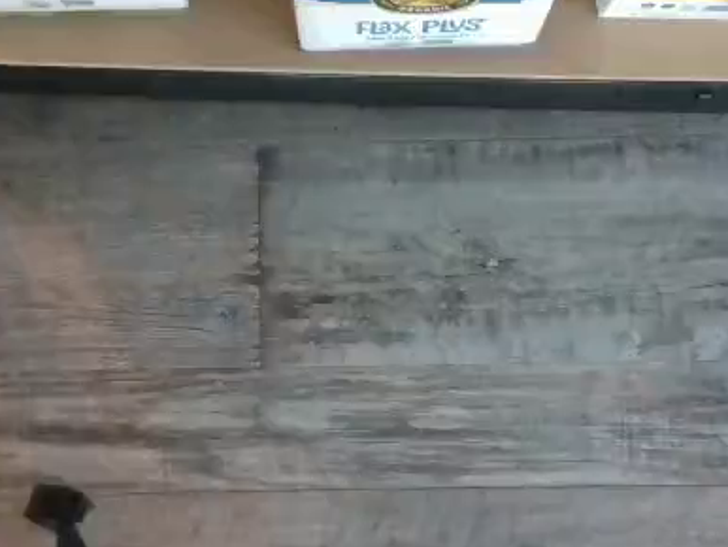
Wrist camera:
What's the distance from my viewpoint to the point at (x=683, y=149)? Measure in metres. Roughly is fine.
0.67 m

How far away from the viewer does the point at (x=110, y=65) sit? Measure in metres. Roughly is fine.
0.60 m

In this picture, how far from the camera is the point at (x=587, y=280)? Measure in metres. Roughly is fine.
0.67 m

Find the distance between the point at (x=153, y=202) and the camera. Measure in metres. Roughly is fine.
0.67 m

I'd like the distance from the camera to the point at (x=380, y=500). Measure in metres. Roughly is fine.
0.66 m

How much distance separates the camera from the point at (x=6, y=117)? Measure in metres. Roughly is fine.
0.67 m

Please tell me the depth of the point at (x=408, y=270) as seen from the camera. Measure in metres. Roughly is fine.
0.67 m

